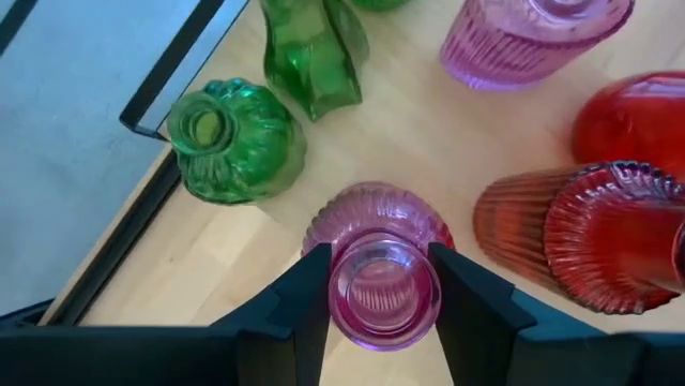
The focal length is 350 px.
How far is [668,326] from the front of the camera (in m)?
0.208

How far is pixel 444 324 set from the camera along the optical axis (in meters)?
0.089

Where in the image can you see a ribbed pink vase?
(381, 232)

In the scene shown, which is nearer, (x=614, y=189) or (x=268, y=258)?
(x=614, y=189)

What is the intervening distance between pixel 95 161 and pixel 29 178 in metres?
0.265

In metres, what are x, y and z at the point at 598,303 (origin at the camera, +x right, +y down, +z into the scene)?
(0.091, 0.038, 0.123)

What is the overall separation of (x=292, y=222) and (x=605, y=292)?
0.523 ft

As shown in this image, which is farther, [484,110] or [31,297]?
[31,297]

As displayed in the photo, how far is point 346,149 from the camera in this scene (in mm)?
217

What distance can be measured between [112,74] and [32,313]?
1.152 metres

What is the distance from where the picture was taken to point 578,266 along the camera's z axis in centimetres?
12.2

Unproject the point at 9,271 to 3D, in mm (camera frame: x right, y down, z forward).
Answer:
(-1241, 278, 1266)

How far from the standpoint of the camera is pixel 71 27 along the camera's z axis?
4.133 ft

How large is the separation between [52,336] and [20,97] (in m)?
1.743

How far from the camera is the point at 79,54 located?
4.123ft

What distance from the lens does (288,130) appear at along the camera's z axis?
7.22 inches

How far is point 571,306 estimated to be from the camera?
0.682ft

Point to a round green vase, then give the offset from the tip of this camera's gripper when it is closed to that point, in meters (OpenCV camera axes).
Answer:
(231, 139), offset (-0.061, -0.044, 0.044)

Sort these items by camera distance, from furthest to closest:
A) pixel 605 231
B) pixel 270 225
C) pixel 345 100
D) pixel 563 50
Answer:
pixel 270 225 > pixel 345 100 > pixel 563 50 > pixel 605 231
